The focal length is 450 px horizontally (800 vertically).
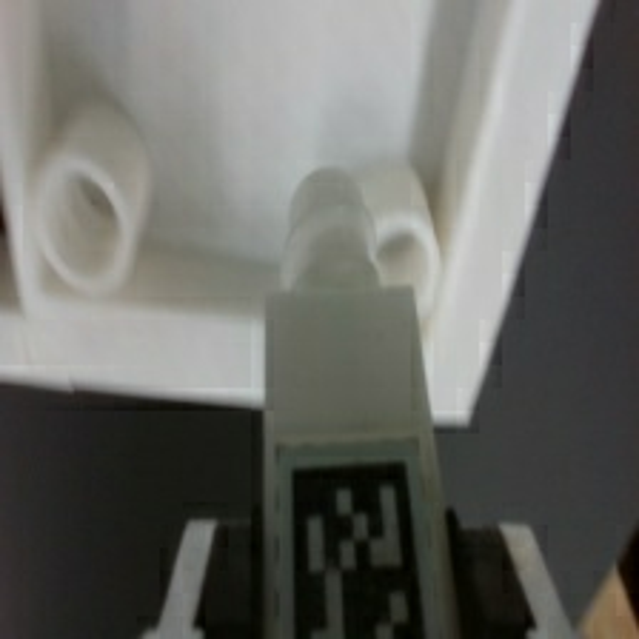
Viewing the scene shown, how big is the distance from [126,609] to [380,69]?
0.257m

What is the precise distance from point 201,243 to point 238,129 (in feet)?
0.116

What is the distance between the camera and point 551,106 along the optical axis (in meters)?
0.155

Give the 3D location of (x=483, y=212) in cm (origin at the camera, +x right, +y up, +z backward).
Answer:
(5.9, 2.1, -16.8)

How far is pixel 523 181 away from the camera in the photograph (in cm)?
16.4

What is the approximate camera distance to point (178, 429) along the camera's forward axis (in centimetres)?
24.1

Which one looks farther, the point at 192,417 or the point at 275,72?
the point at 192,417

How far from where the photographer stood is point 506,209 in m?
0.168

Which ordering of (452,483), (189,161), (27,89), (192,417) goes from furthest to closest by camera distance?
(452,483) → (192,417) → (189,161) → (27,89)

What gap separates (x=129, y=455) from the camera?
0.246 meters

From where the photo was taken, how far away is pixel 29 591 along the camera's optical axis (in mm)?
286

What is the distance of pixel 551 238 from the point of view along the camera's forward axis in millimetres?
210

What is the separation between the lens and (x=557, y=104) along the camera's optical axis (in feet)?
0.507

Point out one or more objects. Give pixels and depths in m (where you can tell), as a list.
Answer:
- leg (349, 429)
- raised corner socket (403, 203): 0.169 m

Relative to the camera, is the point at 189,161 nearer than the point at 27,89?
No

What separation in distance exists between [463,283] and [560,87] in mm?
51

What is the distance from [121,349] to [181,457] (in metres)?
0.076

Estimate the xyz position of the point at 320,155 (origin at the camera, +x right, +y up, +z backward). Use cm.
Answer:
(-0.1, 3.7, -18.5)
